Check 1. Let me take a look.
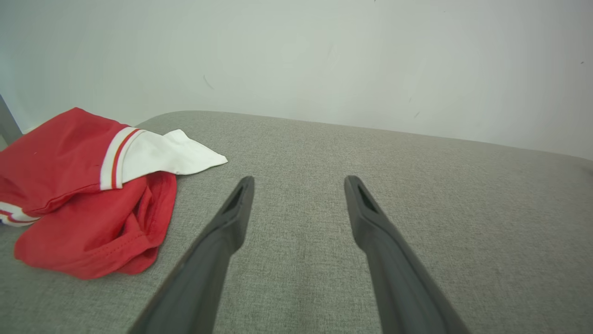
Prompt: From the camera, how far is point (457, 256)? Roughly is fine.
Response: 199 mm.

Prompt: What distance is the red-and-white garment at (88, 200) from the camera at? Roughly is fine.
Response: 194 mm.

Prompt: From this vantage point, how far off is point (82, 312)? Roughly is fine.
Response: 146 mm.

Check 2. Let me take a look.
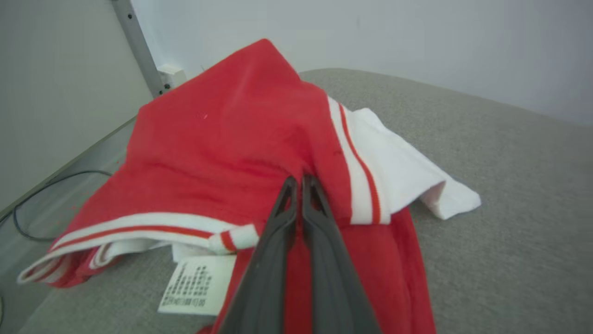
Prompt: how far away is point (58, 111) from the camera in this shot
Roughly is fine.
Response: 461 mm.

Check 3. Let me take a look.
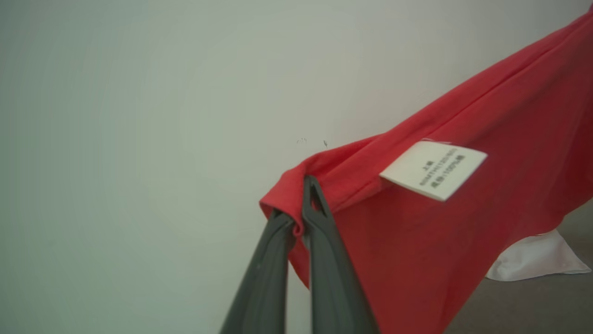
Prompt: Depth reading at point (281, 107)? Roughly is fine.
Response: 301 mm.

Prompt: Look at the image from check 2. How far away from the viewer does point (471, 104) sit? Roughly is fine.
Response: 236 mm.

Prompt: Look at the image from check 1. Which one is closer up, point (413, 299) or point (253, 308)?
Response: Point (413, 299).

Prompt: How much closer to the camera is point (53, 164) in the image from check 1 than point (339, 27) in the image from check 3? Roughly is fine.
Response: 111 mm.

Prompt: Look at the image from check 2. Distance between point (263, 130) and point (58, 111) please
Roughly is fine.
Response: 589 mm.

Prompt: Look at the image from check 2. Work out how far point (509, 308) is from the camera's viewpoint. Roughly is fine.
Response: 94 mm.

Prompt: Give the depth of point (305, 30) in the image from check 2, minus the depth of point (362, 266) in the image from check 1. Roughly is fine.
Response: 269 mm.

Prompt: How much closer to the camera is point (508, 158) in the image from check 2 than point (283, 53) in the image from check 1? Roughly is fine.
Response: 392 mm.

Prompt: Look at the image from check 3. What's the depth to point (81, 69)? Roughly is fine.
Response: 249 mm.

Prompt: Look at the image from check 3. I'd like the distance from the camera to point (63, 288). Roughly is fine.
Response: 250 mm.

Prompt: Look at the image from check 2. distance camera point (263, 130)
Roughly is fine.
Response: 137 mm.

